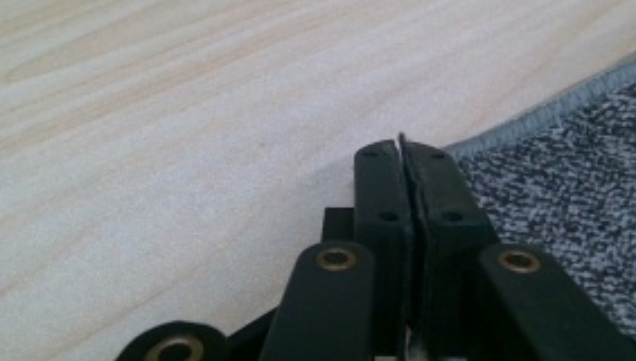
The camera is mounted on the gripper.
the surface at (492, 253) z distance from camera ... 0.072 m
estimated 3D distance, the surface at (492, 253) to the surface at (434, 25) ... 0.082 m
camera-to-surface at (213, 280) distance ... 0.110 m
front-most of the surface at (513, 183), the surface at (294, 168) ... the surface at (513, 183)
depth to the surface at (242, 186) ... 0.118 m
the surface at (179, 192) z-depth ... 0.118 m
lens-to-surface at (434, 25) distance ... 0.133 m
